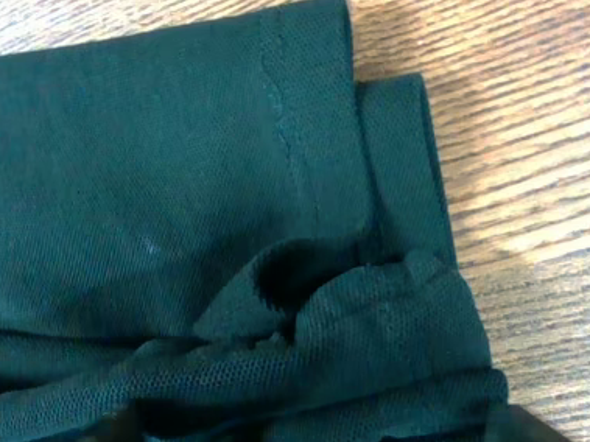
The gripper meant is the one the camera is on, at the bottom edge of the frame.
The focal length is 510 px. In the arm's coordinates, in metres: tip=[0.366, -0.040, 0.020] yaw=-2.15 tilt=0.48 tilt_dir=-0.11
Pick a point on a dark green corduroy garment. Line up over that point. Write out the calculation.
Dark green corduroy garment: at (142, 220)
Spot straight below the gripper: (333, 418)
Gap right in the picture: about -0.054 m
Gap up in the picture: about 0.040 m
Picture right, in the arm's axes = (cos(yaw), sin(yaw)) = (cos(-2.15), sin(-2.15)) = (-0.547, -0.837)
Picture up, in the arm's axes = (-sin(yaw), cos(yaw)) = (0.837, -0.547)
Move = gap right * picture right + gap up * picture up = -0.054 * (-0.547, -0.837) + 0.040 * (0.837, -0.547) = (0.063, 0.023) m
Target = tip + move = (0.366, -0.040) + (0.063, 0.023) = (0.429, -0.017) m
Distance to move = sqrt(0.063^2 + 0.023^2) = 0.067 m
Lined up already (within 0.02 m)? 0.067 >= 0.02, so no
